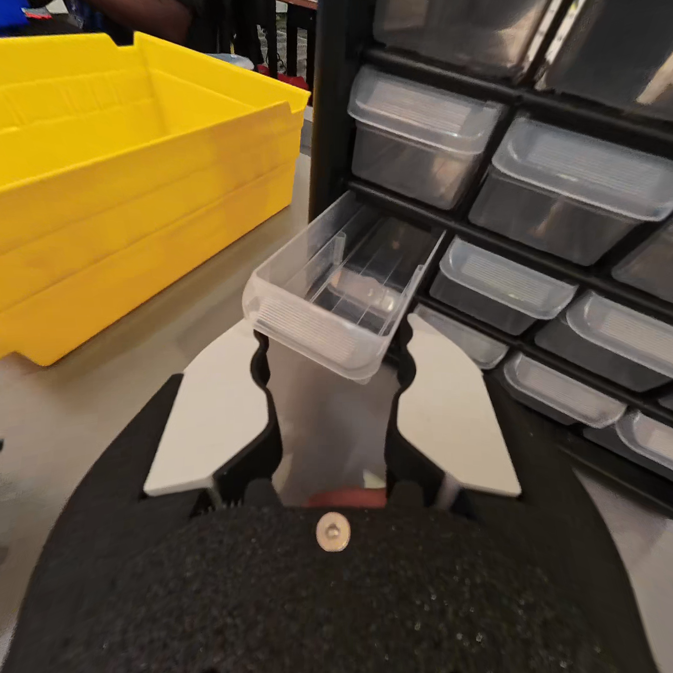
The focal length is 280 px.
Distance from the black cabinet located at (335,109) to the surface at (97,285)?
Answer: 17.0cm.
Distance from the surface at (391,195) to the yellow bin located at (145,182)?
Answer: 14.3cm.
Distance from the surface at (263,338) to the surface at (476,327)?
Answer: 11.7cm.
